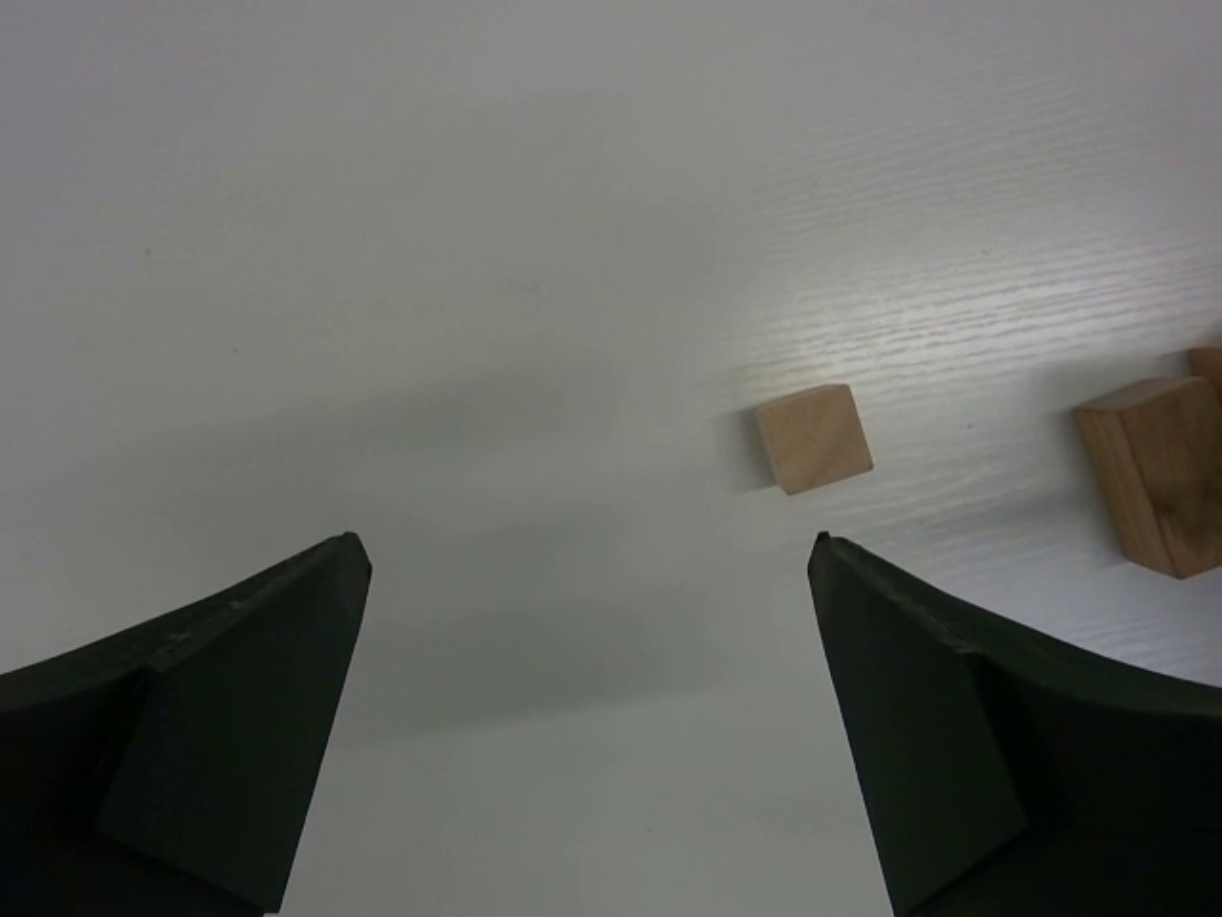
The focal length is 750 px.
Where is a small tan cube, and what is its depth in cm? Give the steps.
Pixel: (814, 438)
Edge pixels: (799, 391), (828, 484)
Apparent size = sqrt((828 - 799)**2 + (484 - 391)**2) = 97 px
Real size ~ 3.2 cm
Depth = focal length * real size / apparent size = 750 * 3.2 / 97 = 24.7 cm
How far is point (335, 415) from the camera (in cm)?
28.4
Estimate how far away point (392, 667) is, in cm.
29.1
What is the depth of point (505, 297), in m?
0.28
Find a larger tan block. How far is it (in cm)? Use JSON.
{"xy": [1152, 472], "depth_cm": 23.7}
